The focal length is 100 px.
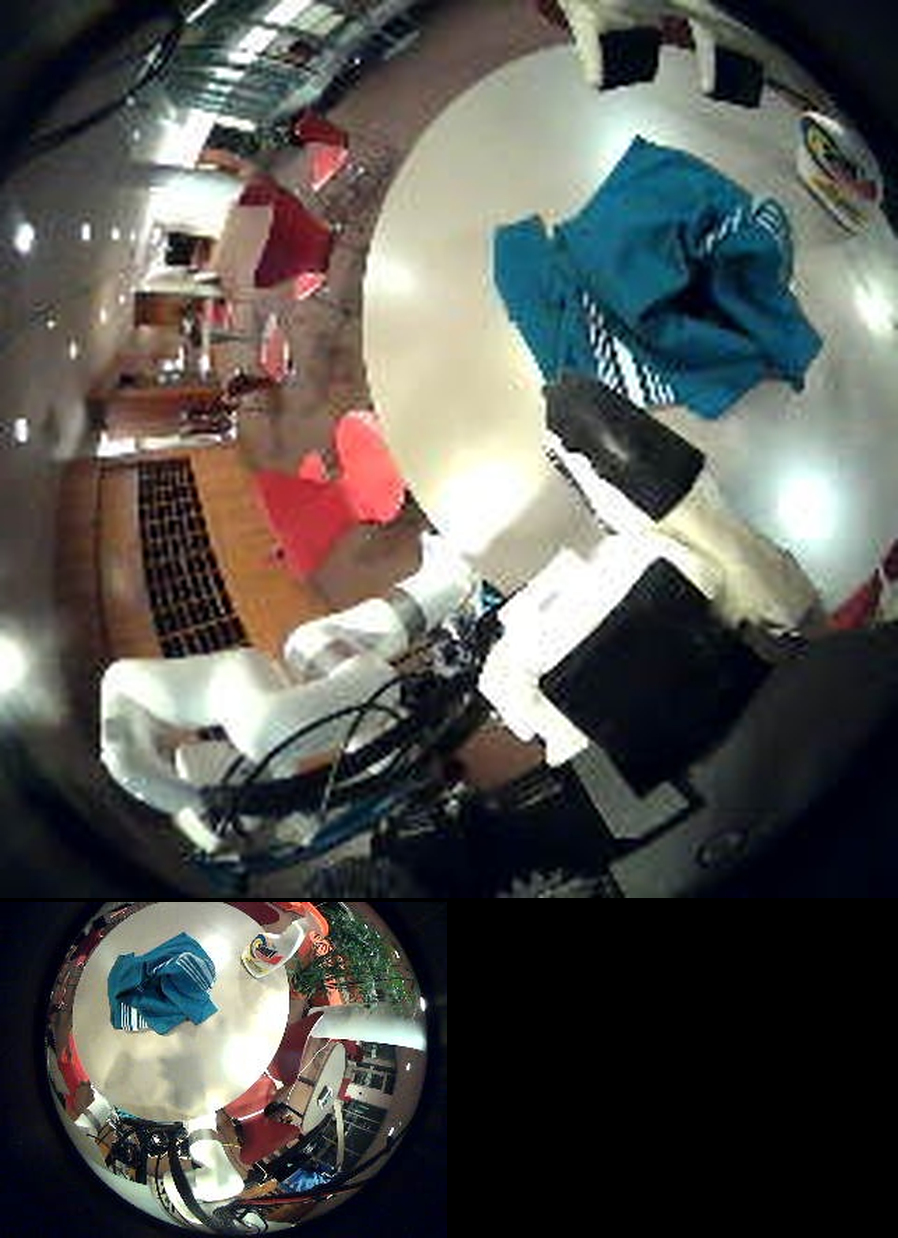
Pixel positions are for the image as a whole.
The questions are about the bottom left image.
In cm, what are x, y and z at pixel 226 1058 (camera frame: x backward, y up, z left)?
(-31.6, -4.6, 3.1)

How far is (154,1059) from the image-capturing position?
0.236 metres

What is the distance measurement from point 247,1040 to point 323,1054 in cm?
288.2

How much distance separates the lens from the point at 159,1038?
9.43 inches

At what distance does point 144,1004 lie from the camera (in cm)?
15.0

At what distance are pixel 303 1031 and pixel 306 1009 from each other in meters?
1.554

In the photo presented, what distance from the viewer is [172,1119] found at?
10.22 inches

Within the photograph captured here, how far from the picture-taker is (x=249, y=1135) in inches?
25.26

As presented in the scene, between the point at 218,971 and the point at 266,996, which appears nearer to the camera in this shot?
the point at 218,971

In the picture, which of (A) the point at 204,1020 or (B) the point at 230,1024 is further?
(B) the point at 230,1024

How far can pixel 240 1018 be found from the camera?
1.058ft

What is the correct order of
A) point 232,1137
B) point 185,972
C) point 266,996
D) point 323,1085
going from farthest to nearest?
1. point 232,1137
2. point 323,1085
3. point 266,996
4. point 185,972

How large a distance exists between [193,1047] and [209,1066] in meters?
0.072

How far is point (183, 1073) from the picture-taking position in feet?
0.887

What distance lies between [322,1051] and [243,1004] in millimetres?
2840

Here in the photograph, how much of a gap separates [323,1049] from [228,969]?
295.6 centimetres

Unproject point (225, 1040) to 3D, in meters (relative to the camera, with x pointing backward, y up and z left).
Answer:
(-0.310, 0.005, 0.035)

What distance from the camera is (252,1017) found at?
336mm

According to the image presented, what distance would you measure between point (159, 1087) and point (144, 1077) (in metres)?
0.053

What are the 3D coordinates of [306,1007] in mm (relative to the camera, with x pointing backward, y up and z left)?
(-1657, 646, -1275)

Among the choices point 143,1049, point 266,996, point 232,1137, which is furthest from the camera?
point 232,1137

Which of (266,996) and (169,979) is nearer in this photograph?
(169,979)

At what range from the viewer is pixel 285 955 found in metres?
0.198
